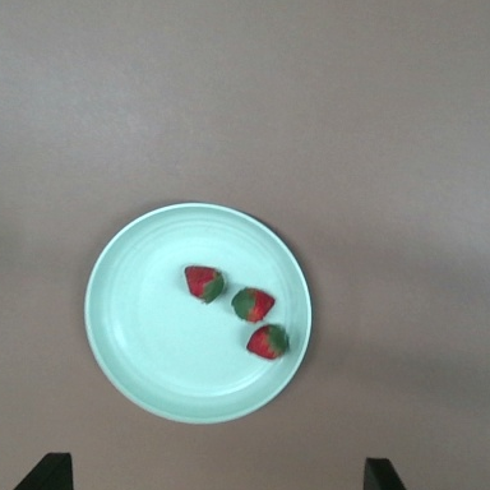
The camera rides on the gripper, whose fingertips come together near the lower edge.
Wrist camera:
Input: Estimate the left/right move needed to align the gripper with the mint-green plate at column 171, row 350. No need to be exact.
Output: left: 6 cm
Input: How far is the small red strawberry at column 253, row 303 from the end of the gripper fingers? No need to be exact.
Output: 27 cm
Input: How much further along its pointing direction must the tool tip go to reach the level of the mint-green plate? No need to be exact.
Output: 30 cm
